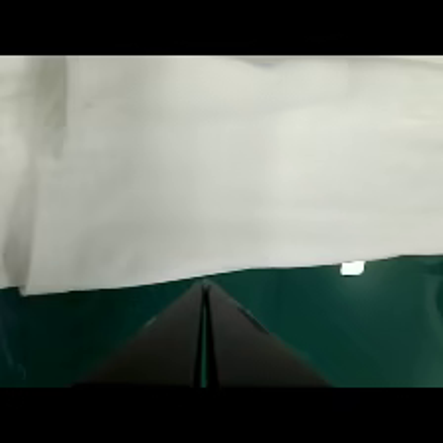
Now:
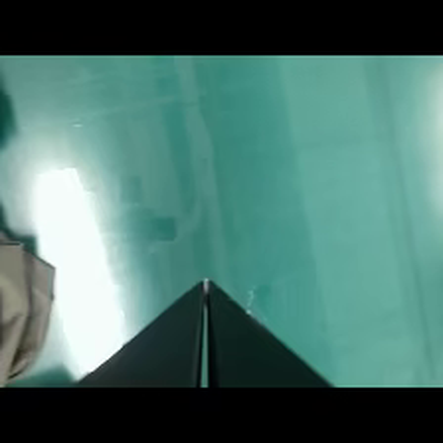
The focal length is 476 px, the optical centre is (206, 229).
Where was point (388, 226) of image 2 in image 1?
out of view
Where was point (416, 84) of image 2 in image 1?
out of view
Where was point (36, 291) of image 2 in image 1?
out of view
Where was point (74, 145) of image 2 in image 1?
out of view
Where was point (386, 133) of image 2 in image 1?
out of view
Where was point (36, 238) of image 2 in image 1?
out of view
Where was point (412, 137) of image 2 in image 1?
out of view
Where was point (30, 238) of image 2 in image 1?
out of view
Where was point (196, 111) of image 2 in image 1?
out of view
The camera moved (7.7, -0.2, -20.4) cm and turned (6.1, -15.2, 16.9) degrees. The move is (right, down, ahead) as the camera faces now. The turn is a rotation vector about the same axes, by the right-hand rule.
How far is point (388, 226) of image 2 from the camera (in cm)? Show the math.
In image 1: out of view, so can't triangulate
Estimated depth ≈ 48.9 cm
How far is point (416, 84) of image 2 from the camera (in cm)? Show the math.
In image 1: out of view, so can't triangulate
Estimated depth ≈ 48.0 cm
